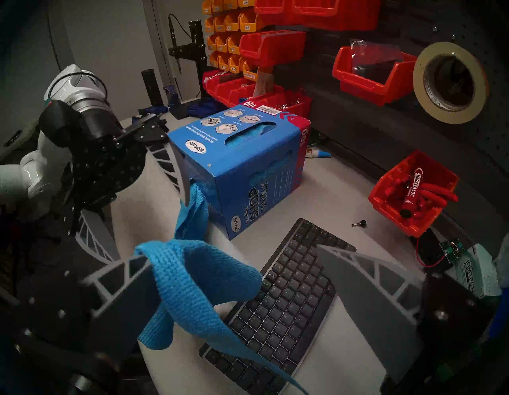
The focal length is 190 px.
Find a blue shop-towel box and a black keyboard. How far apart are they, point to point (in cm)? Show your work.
Blue shop-towel box: pixel (247, 155), depth ~ 31.1 cm
Black keyboard: pixel (288, 289), depth ~ 31.1 cm
Difference across the image ~ 23.0 cm
Depth difference = 31.1 - 31.1 = 0.0 cm
Distance = sqrt(difference across the image**2 + depth difference**2) = sqrt(23.0**2 + 0.0**2) = 23.0 cm
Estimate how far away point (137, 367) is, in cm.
53.1
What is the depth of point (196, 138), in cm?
35.1
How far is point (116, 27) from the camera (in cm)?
146.6
